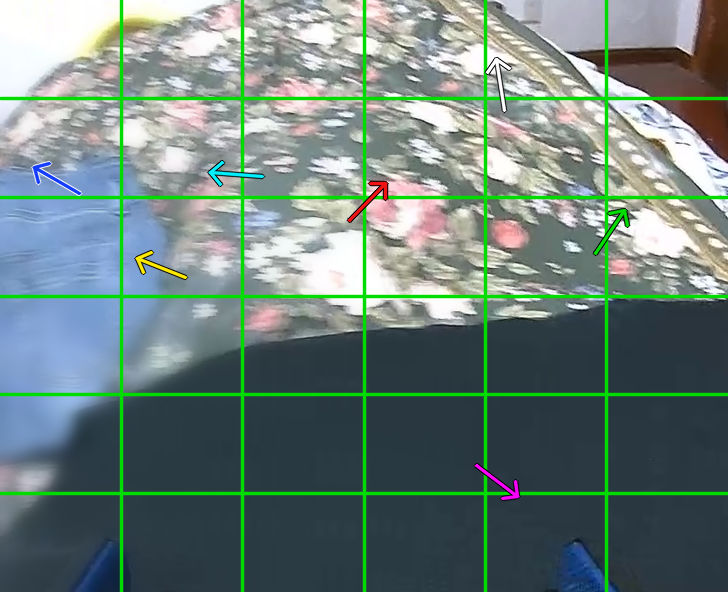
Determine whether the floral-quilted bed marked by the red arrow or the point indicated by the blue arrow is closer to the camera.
That's the floral-quilted bed marked by the red arrow.
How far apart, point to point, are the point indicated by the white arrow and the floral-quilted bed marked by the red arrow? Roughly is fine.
~11 inches
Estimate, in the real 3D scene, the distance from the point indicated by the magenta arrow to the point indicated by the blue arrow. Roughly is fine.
Around 24 inches.
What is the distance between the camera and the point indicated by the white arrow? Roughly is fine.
About 20 inches from the camera.
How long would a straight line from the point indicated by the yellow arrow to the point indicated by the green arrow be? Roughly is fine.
16 inches
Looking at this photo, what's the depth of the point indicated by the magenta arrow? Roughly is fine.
6 inches or so.
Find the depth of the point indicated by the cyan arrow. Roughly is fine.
16 inches or so.
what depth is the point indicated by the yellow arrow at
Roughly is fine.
Looks like 17 inches.
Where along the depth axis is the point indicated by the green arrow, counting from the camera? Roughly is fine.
15 inches, roughly.
